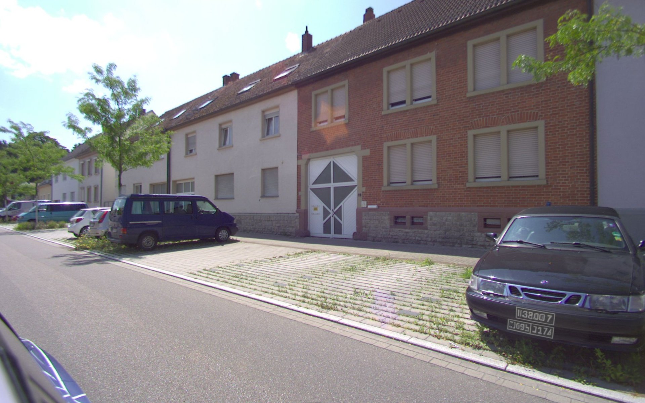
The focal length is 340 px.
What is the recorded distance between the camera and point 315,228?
1563 centimetres

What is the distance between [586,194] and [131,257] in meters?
13.0

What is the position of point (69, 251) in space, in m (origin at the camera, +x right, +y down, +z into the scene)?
(-8.70, 1.75, 11.75)

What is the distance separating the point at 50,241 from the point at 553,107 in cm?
2068

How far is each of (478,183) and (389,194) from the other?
324 centimetres

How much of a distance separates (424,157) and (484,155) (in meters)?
2.01

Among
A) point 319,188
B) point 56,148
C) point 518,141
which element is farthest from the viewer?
point 56,148

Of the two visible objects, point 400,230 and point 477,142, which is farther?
point 400,230

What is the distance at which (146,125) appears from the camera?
14.6 m

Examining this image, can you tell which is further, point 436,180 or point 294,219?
point 294,219

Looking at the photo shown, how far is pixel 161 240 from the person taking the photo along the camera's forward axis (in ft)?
39.3

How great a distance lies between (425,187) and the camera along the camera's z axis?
11872 millimetres

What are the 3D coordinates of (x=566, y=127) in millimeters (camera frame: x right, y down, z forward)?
(6908, -1957, 9283)

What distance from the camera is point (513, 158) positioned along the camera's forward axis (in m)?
10.3

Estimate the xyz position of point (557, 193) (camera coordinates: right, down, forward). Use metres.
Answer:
(6.72, -0.17, 9.38)

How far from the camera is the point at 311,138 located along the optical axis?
51.3ft

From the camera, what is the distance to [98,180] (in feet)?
116

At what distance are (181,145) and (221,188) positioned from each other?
5.66 m

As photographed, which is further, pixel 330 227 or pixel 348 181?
pixel 330 227

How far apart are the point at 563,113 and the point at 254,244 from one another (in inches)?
414

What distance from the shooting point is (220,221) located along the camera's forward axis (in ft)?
44.8

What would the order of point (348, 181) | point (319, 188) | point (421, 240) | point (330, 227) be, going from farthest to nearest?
point (330, 227)
point (319, 188)
point (348, 181)
point (421, 240)

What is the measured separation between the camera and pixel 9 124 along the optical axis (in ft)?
76.9
